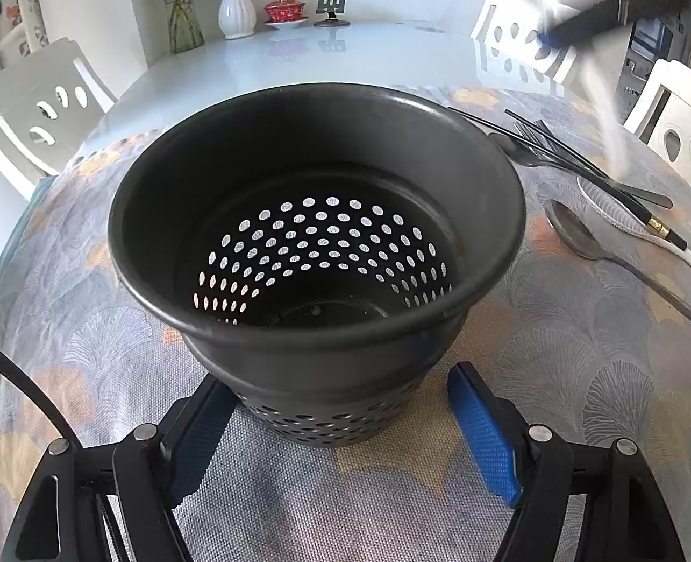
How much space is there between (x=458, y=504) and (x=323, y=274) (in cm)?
9.7

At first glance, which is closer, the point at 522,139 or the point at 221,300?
the point at 221,300

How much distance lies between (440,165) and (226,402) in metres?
0.095

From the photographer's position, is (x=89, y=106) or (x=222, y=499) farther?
(x=89, y=106)

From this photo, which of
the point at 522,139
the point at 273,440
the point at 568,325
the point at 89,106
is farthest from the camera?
the point at 89,106

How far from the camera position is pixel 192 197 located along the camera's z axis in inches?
2.93

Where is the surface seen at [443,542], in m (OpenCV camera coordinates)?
(0.033, 0.088, 0.082)

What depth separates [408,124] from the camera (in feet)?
0.243

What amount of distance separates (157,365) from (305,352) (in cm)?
11.6

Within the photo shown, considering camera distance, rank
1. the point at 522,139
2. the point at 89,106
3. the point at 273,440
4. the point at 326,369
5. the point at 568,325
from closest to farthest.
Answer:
the point at 326,369 → the point at 273,440 → the point at 568,325 → the point at 522,139 → the point at 89,106

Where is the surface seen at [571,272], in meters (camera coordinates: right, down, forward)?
(0.124, -0.004, 0.152)

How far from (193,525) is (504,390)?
12.8cm

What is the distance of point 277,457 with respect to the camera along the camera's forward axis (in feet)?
0.336

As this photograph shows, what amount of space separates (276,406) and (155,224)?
0.154 feet

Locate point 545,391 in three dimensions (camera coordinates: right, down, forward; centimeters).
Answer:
(8.3, 4.6, 11.4)

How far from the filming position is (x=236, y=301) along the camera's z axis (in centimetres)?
10.3

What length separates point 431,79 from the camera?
1.121ft

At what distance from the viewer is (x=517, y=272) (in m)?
0.152

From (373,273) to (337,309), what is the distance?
2.3cm

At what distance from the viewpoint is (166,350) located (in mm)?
127

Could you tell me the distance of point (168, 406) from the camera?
0.111 m

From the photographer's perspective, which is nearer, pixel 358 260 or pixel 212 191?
pixel 212 191

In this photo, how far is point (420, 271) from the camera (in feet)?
0.323
